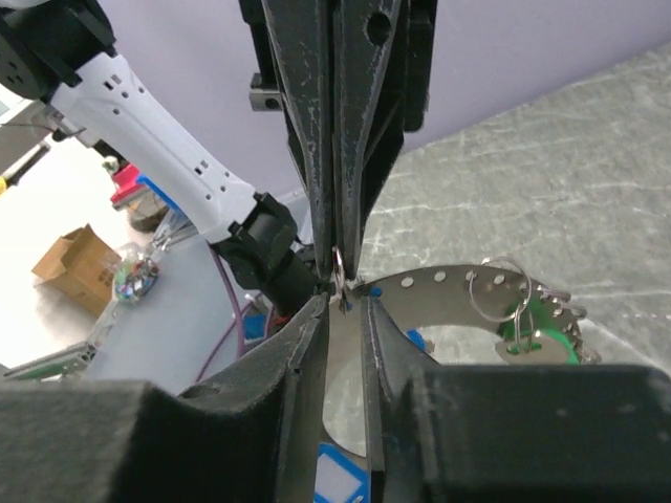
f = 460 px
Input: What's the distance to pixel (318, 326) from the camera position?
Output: approximately 117 millimeters
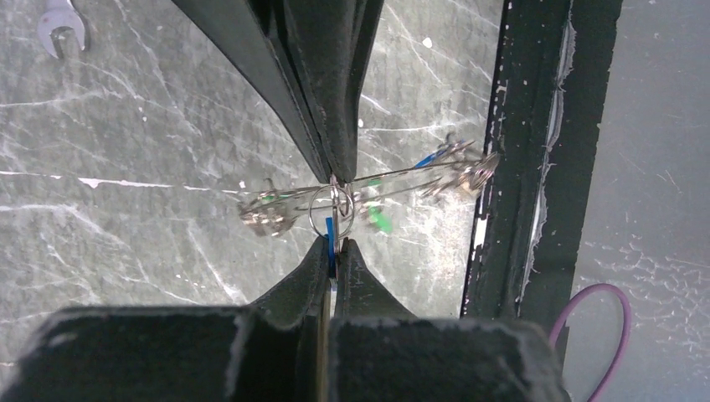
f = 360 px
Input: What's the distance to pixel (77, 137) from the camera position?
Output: approximately 380 millimeters
